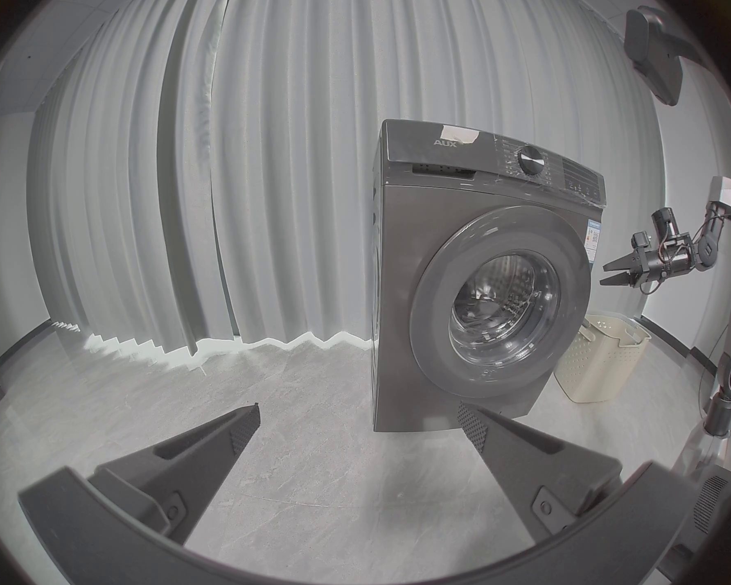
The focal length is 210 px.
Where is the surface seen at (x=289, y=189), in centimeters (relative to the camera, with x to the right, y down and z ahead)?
(-31.6, -44.1, 82.4)

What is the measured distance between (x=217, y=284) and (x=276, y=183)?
1.819ft

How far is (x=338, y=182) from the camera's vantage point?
814mm

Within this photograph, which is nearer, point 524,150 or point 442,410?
point 524,150

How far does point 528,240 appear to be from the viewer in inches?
15.54

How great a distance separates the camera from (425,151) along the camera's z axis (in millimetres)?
327

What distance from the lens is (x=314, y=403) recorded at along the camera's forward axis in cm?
74.0

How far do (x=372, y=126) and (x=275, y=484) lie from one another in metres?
1.288

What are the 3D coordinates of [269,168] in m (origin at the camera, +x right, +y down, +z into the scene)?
(-0.394, -0.526, 0.770)

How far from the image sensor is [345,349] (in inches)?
42.21

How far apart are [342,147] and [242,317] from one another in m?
0.925

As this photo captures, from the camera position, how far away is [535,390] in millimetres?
568

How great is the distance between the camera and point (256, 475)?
0.448 m

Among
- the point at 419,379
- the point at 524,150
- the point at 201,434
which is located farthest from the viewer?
the point at 419,379

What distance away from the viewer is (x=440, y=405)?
56.5 centimetres

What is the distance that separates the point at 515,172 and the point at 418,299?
319 millimetres

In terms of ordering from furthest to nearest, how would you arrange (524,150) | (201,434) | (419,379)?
(419,379), (524,150), (201,434)

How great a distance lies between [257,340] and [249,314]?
0.547ft

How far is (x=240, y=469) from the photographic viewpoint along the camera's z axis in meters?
0.455

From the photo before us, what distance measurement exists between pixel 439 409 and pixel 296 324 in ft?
2.597

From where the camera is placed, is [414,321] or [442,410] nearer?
[414,321]

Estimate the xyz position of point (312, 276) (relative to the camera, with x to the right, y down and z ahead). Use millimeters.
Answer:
(-243, -75, 957)

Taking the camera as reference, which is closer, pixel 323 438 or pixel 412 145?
pixel 412 145
